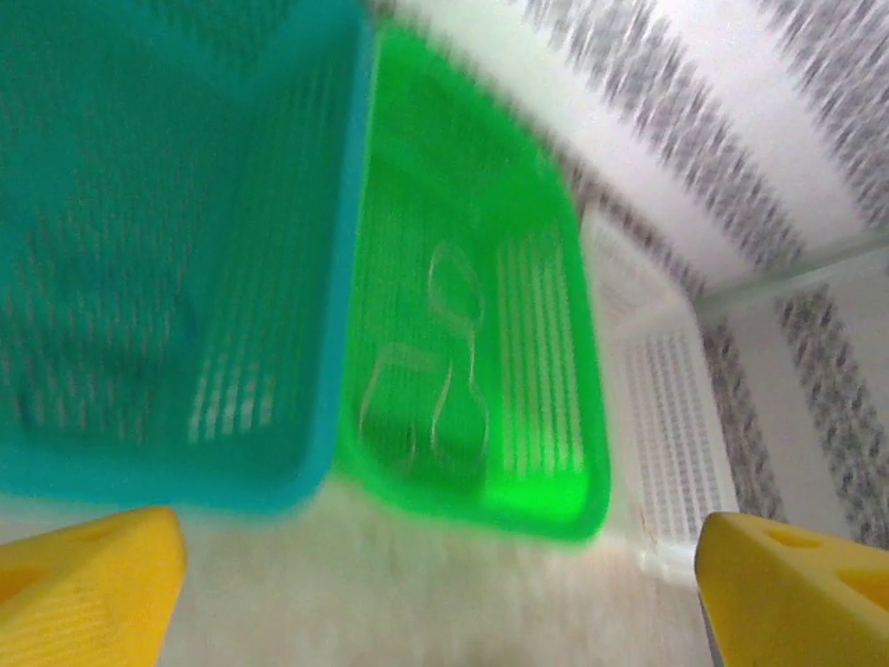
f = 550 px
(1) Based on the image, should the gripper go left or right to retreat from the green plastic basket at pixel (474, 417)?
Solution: Left
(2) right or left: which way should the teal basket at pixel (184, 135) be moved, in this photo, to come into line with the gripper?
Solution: Right
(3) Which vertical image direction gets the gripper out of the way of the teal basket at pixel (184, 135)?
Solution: Down
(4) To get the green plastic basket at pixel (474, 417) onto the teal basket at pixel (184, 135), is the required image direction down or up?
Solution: Up
